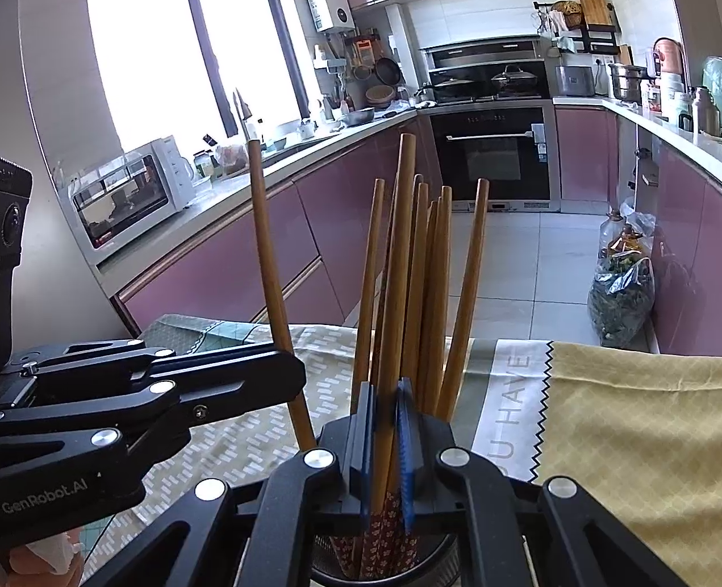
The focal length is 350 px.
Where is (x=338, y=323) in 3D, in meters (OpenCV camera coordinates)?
(-0.091, 0.121, 1.431)

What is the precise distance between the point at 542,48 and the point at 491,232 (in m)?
1.476

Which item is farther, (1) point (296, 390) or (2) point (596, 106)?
(2) point (596, 106)

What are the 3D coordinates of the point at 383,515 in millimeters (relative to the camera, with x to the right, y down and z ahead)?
(8, 95, 129)

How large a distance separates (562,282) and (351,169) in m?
1.111

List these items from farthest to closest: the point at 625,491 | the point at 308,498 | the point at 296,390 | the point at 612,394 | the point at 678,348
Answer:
the point at 678,348 > the point at 612,394 > the point at 625,491 > the point at 296,390 > the point at 308,498

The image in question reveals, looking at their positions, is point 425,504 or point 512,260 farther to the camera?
point 512,260

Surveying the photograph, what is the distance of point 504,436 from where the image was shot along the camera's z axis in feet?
0.748

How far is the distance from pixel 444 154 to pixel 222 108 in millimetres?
1440

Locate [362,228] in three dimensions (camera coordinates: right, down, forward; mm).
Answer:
(7, -303, 1604)

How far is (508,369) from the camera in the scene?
0.896 ft

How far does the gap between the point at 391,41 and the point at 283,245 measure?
219.9 cm

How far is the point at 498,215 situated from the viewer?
220.3 cm

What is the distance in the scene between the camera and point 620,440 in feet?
0.605

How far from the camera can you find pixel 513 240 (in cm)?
188.7

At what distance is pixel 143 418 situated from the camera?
2.99 inches

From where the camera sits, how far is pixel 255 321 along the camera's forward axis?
3.414 feet

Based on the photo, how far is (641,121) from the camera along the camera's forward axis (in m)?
0.867

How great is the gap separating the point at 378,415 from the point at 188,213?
0.992 m

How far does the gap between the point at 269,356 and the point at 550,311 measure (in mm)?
1473

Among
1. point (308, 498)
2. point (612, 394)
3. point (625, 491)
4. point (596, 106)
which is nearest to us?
point (308, 498)

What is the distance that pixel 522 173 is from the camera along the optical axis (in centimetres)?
200.6

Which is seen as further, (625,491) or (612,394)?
(612,394)
